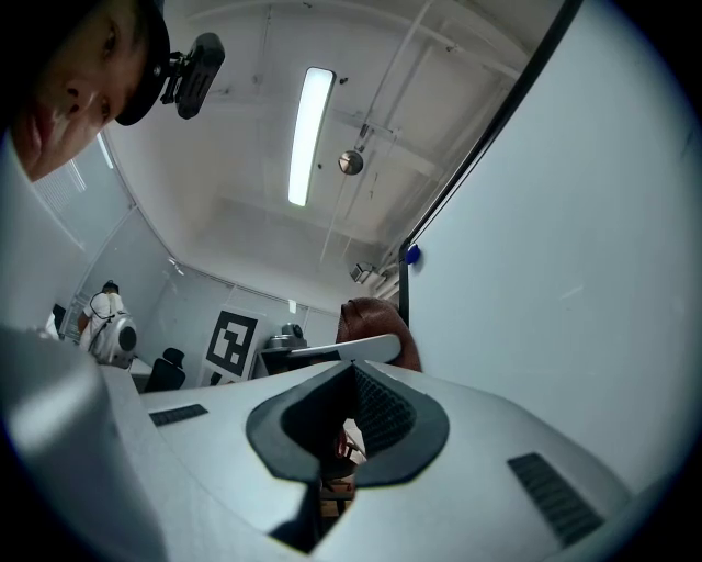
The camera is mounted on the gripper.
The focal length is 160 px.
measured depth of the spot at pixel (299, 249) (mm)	2895
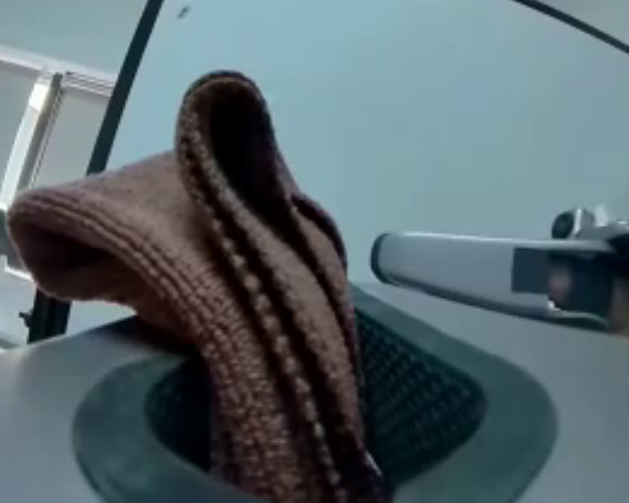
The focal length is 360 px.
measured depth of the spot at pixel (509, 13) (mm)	475
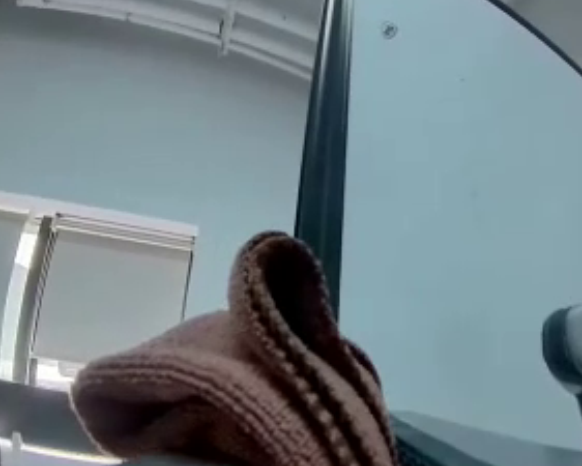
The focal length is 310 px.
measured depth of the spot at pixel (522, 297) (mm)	173
